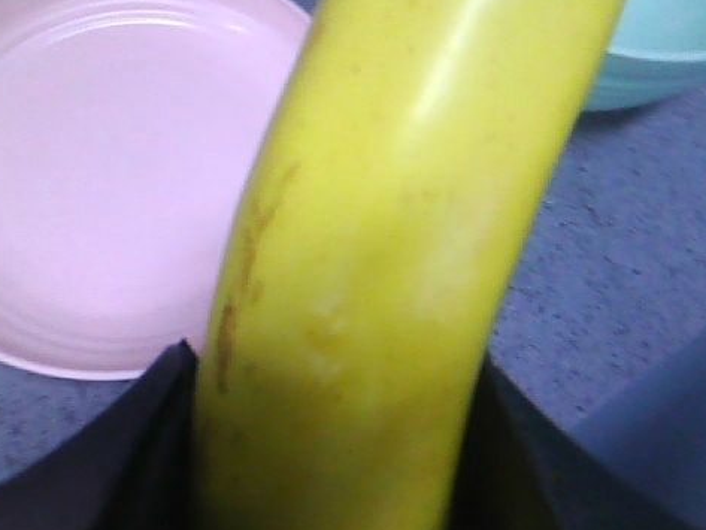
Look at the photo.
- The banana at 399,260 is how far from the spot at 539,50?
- Around 3.1 cm.
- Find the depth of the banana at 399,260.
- Somewhere near 8.6 cm.
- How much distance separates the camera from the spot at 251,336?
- About 9.0 cm.
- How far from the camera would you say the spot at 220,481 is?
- Maybe 9.5 cm.
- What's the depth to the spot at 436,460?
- The depth is 9.6 cm.
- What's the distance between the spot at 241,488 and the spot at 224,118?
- They're about 26.1 cm apart.
